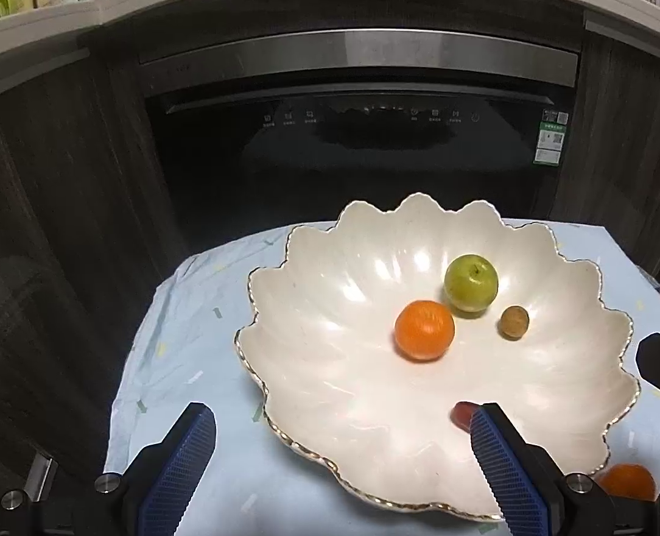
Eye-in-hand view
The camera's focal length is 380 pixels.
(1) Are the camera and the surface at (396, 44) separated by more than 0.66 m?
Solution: no
